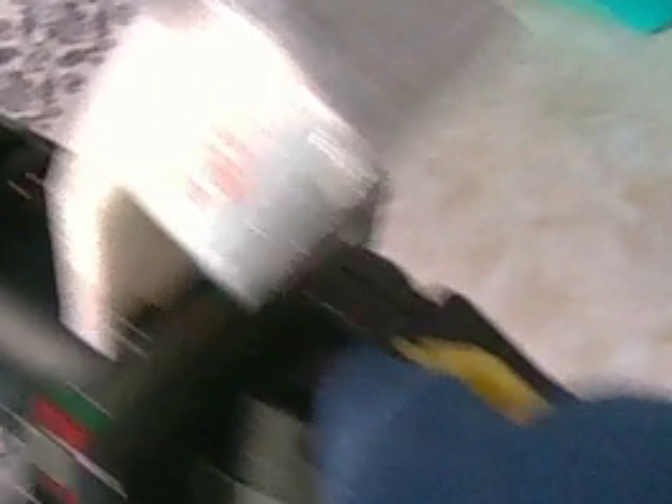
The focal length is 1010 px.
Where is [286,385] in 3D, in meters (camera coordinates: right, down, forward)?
(-0.008, 0.022, 0.164)

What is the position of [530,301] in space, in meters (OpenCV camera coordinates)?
(0.094, 0.025, 0.486)

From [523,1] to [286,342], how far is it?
0.551 metres

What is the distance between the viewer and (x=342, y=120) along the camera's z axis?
120mm

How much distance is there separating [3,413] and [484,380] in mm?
90

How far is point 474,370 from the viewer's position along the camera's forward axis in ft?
0.570

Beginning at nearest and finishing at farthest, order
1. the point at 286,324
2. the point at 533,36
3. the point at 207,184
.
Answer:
the point at 207,184 < the point at 286,324 < the point at 533,36

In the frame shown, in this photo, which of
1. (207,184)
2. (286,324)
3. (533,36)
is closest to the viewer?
(207,184)

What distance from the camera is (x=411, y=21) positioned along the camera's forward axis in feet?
0.414

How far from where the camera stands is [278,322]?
6.60 inches

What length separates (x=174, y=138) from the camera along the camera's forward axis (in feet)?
0.447

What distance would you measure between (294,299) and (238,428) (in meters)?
0.024

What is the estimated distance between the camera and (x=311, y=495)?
154 millimetres

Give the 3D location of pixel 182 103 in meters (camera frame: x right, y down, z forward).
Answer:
(-0.020, -0.019, 0.133)

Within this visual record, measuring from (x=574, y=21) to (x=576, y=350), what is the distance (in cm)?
24.9

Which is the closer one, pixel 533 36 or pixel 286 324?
pixel 286 324

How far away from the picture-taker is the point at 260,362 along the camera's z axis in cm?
16.4

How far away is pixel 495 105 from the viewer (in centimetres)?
62.2

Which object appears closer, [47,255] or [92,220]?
[92,220]

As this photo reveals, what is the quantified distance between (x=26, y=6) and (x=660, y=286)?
1.511 feet

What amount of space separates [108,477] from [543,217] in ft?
1.334

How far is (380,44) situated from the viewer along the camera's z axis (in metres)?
0.122
